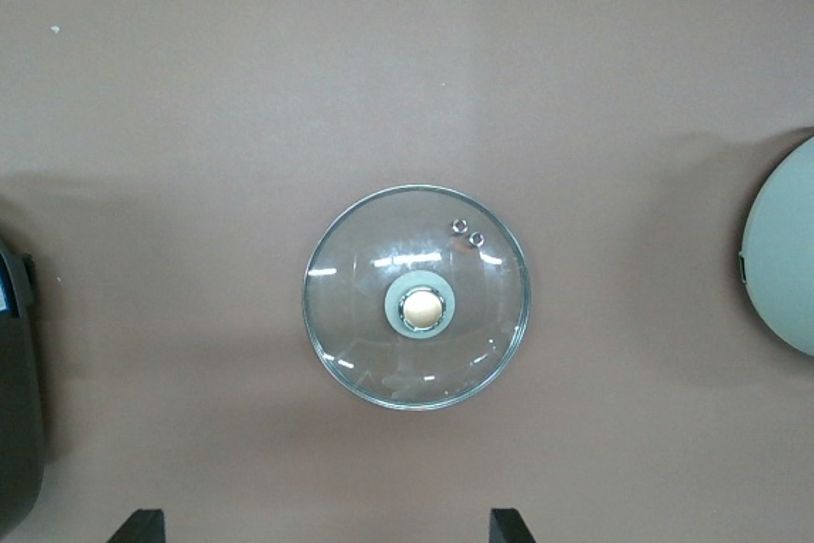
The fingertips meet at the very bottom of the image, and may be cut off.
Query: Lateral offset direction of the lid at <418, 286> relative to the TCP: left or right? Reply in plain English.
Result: Relative to my fingers, the lid at <418, 286> is on my right.
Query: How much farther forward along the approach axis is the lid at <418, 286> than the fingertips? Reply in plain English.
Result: The forward distance from the fingertips along the gripper's axis to the lid at <418, 286> is 15.3 in.
